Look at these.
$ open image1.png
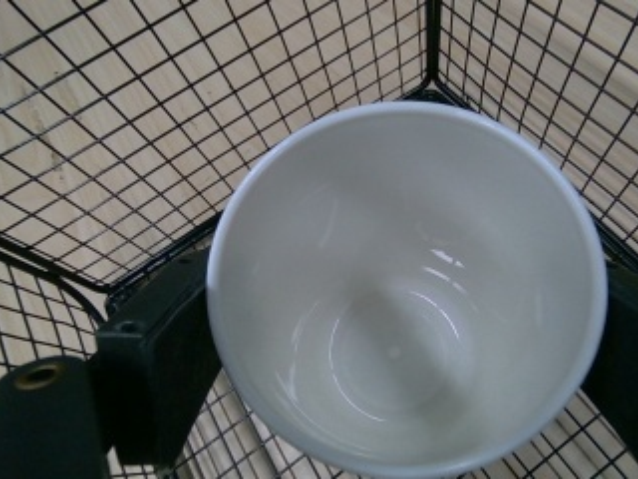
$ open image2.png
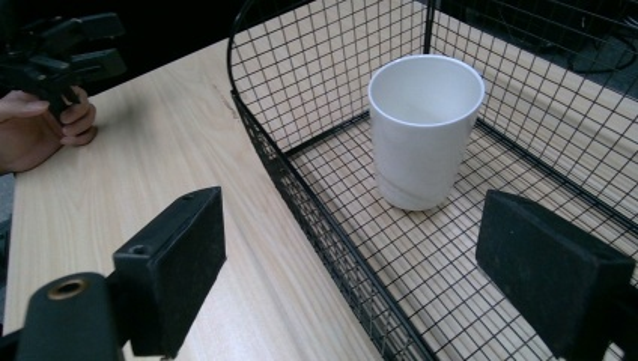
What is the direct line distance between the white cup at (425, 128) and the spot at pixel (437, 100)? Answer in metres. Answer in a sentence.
The distance is about 0.077 metres.
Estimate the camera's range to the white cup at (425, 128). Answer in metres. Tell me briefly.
Estimated at 0.190 metres.
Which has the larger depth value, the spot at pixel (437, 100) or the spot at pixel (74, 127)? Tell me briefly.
The spot at pixel (74, 127).
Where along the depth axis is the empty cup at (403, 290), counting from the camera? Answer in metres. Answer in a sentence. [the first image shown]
I'd estimate 0.112 metres.
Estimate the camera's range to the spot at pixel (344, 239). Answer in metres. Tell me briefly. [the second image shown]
Depth: 0.161 metres.
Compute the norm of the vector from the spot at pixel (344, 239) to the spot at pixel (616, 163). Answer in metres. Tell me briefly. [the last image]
Best guess: 0.273 metres.
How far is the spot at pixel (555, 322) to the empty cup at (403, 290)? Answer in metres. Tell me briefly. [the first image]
0.043 metres
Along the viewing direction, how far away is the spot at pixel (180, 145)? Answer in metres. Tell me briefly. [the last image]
Somewhere near 0.384 metres.
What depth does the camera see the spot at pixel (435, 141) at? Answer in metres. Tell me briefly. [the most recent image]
0.199 metres or so.
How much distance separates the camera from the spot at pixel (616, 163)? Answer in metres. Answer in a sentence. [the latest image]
The camera is 0.278 metres from the spot at pixel (616, 163).
